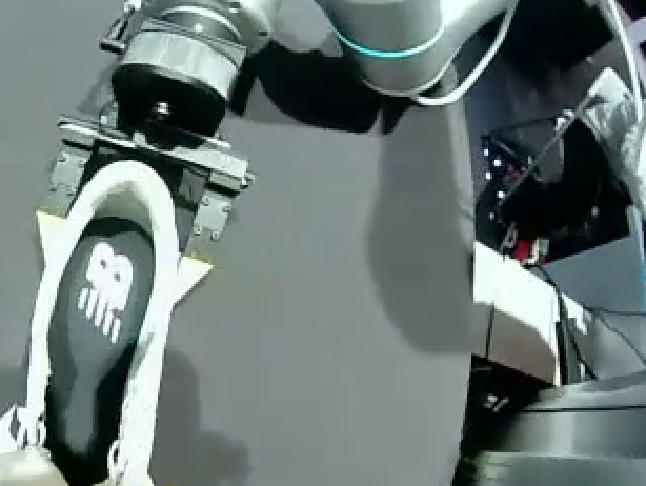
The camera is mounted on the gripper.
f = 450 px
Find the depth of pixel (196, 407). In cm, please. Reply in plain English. The estimated depth of pixel (196, 407) from the camera is 29.7cm.
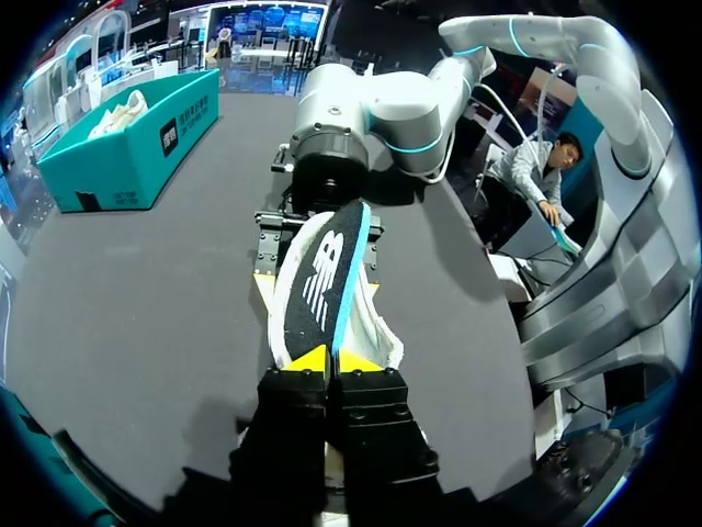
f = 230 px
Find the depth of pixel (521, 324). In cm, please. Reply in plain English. The estimated depth of pixel (521, 324) from the camera is 58.4cm.
